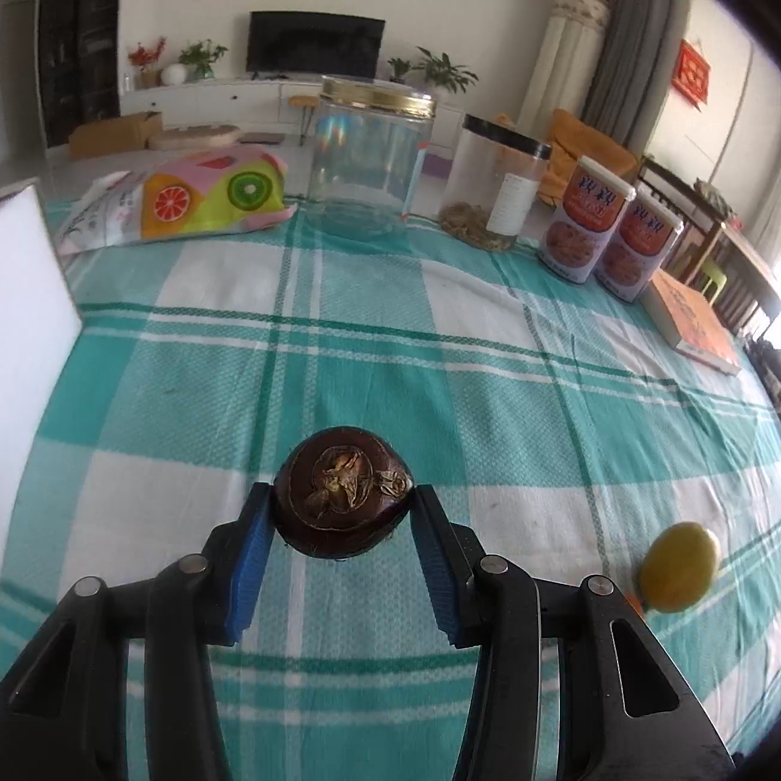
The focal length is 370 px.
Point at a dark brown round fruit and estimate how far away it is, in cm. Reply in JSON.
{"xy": [343, 486], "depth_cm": 10.5}
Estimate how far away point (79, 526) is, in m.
0.12
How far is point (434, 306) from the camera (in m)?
0.24
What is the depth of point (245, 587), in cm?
7.3
